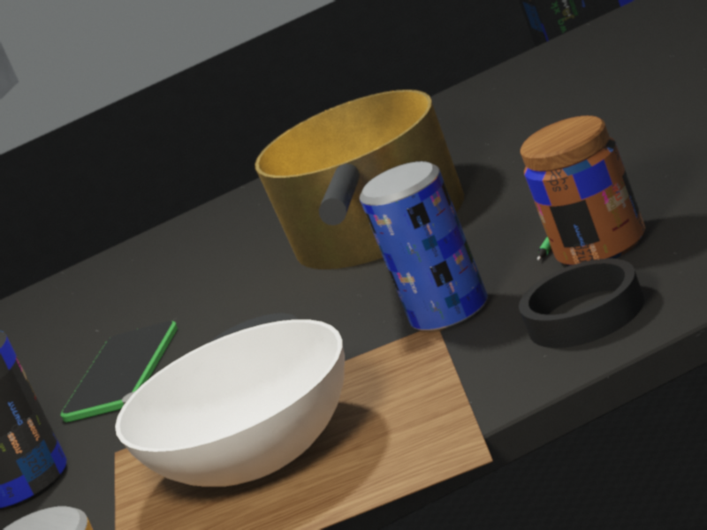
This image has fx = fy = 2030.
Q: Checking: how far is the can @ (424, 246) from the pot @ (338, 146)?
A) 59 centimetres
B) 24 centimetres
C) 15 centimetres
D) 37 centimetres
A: D)
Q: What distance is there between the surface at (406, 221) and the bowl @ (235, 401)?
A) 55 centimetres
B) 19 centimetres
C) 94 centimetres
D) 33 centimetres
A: B)
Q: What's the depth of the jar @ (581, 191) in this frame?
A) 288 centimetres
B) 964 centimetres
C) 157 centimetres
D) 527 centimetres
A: C)
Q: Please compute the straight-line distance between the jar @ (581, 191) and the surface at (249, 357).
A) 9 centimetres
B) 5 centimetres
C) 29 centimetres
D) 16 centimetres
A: C)
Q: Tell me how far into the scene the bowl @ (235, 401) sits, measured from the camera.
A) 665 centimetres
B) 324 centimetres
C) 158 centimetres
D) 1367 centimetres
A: C)
